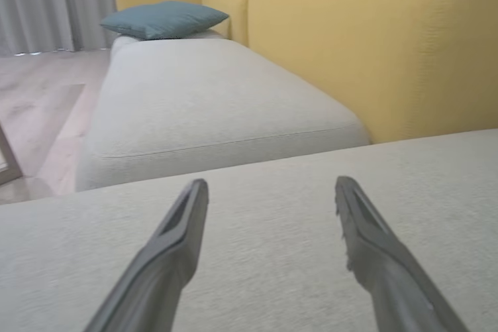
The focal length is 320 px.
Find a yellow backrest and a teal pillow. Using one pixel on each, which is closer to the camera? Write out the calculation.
Yellow backrest: pixel (398, 20), depth ≈ 60.3 cm
Teal pillow: pixel (165, 20), depth ≈ 148.2 cm
Compare the depths: 60.3 < 148.2
Closer: yellow backrest
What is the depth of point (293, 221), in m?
0.299
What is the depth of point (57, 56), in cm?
289.6
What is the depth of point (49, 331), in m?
0.202
